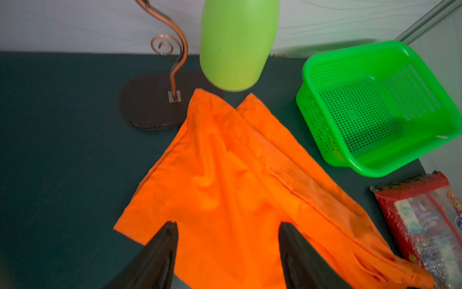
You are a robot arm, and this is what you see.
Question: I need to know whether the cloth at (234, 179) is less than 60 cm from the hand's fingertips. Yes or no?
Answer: Yes.

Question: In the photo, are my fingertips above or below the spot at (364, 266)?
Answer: Above.

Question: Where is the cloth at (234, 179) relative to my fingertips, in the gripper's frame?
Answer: Right by 1.2 cm, down by 12.4 cm, forward by 19.8 cm.

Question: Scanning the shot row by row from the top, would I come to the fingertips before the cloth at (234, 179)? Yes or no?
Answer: No.

